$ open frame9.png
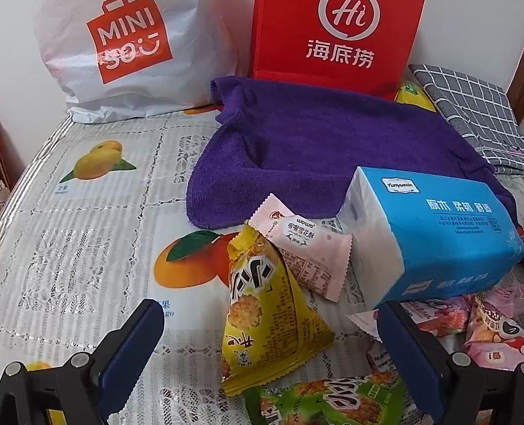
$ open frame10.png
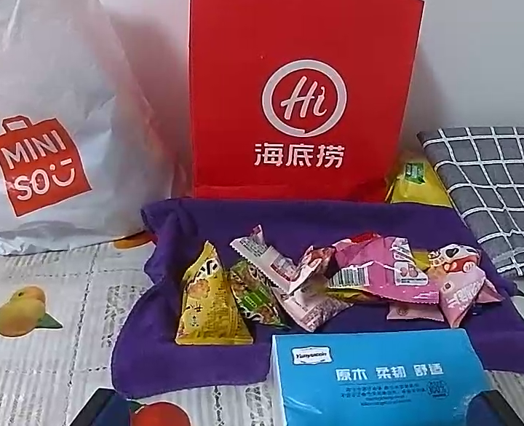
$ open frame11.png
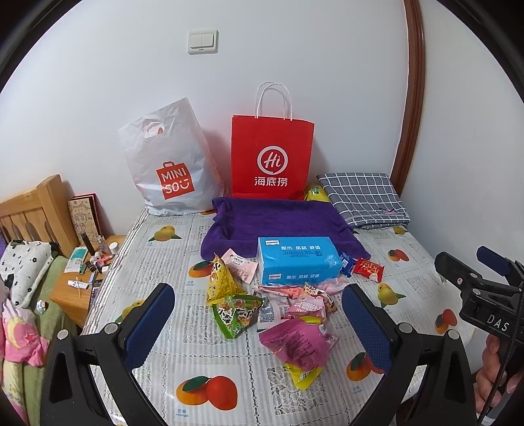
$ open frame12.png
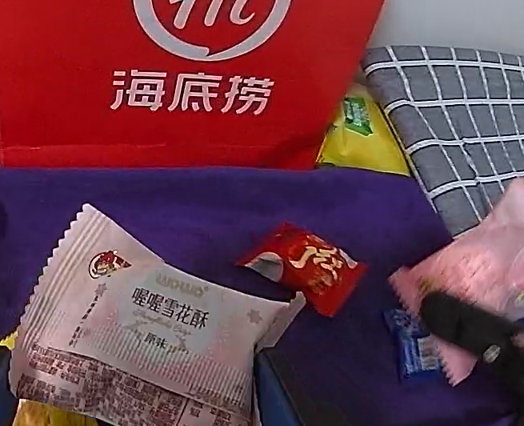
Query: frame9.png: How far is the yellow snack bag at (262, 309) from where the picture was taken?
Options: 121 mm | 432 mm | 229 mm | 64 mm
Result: 121 mm
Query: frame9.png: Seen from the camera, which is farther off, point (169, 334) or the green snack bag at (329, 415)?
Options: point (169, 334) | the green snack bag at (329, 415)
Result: point (169, 334)
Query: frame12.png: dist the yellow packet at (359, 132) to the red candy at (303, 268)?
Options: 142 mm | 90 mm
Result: 142 mm
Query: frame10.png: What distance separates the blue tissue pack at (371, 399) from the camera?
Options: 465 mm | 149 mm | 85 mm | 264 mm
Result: 264 mm
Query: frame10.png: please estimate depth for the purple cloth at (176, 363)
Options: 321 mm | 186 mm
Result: 321 mm
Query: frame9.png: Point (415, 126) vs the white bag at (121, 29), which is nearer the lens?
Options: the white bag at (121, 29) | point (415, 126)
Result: the white bag at (121, 29)
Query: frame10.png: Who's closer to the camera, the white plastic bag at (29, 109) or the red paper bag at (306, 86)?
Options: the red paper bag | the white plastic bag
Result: the white plastic bag
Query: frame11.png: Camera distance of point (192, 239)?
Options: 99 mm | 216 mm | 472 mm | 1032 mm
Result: 472 mm
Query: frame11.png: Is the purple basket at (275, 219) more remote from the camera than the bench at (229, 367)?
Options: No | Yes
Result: Yes
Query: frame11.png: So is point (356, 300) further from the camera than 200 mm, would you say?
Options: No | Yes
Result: No
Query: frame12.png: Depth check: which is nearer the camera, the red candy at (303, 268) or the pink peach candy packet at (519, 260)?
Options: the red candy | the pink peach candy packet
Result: the pink peach candy packet
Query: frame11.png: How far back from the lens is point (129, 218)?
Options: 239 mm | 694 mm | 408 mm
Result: 694 mm
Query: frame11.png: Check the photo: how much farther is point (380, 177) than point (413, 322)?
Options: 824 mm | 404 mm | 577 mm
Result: 404 mm
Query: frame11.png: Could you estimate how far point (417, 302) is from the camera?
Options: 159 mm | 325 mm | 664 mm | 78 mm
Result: 325 mm
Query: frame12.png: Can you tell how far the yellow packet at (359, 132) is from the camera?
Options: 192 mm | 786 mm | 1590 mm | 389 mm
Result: 389 mm
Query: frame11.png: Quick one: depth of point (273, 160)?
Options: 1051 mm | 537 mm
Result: 537 mm
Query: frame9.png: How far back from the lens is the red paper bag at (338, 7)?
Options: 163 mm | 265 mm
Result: 265 mm
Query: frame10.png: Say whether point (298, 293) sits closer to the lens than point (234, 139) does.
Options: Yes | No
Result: Yes
